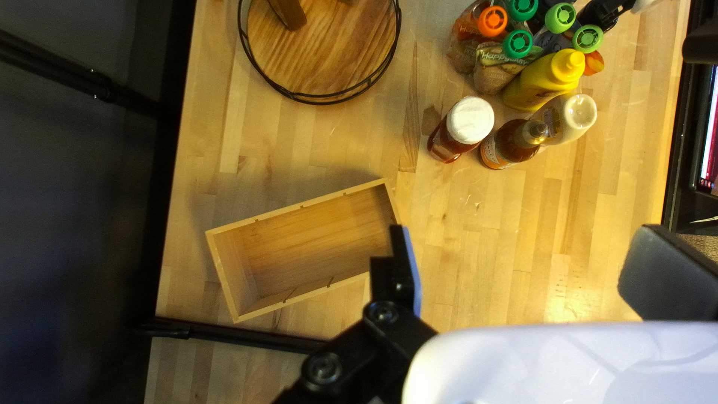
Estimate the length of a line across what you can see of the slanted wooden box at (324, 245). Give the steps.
True size: about 25.6 cm
Opposite edges: (219, 277), (388, 226)
Size in the image = sqrt((388 - 219)^2 + (277 - 226)^2) = 177 px
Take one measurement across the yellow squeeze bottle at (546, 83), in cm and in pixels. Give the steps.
True size: about 5.5 cm
Opposite edges: (534, 61), (554, 96)
Size in the image = sqrt((554 - 534)^2 + (96 - 61)^2) = 40 px
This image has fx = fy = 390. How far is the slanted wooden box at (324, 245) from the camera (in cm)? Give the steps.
Depth = focal length * true size / size in the image = 390 * 25.6 / 177 = 56.4 cm
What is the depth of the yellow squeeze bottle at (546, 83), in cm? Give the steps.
Depth = focal length * true size / size in the image = 390 * 5.5 / 40 = 53.6 cm
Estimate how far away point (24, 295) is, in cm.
55.7
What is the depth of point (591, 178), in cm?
60.6
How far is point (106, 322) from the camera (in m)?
0.729
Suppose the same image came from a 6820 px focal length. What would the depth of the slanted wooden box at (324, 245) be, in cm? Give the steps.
Depth = focal length * true size / size in the image = 6820 * 25.6 / 177 = 986.4 cm
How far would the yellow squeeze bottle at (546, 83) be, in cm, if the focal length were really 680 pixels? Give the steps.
Depth = focal length * true size / size in the image = 680 * 5.5 / 40 = 93.5 cm
